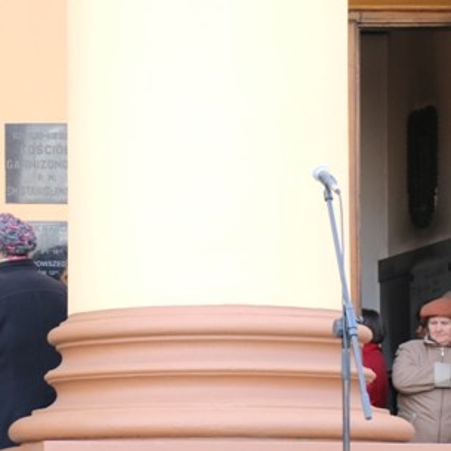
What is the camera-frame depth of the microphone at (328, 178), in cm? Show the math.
Opposite edges: (314, 169), (340, 193)
Real size parallel to the image plane ≈ 10.7 cm
Apparent size = √((340 - 314)² + (193 - 169)²) = 35 px
Focal length ≈ 2320 px
Distance = focal length · real size / apparent size = 2320 · 10.7 / 35 = 709.3 cm
